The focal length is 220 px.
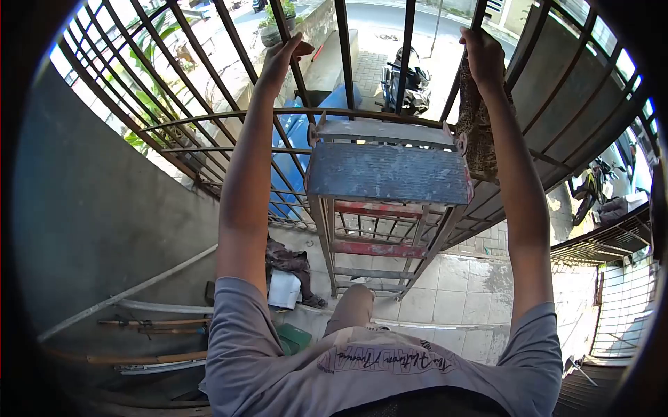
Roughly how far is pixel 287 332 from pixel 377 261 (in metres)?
0.882

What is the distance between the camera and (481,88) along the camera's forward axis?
0.243 metres

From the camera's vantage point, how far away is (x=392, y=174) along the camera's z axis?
1.157 feet

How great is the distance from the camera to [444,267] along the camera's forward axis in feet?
5.123

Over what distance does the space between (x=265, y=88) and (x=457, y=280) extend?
1780 millimetres

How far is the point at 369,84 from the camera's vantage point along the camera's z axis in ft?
8.945

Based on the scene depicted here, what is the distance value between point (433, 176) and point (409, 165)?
4.6 centimetres

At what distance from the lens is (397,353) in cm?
26.1

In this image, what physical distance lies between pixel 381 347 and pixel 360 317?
0.451 m

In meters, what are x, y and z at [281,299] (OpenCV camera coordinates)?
(-0.418, 0.626, 1.404)

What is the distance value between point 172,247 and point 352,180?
43.41 inches

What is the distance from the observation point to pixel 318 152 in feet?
1.243

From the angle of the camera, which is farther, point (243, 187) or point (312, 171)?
point (312, 171)

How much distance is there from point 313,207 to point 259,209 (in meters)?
0.107

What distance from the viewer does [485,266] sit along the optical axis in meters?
1.504

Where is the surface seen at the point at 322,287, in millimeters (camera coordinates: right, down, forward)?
(-132, 584, 1584)

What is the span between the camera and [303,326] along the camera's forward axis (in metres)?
1.370

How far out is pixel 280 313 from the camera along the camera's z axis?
139.4 cm

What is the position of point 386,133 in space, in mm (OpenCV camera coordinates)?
(92, -153, 394)
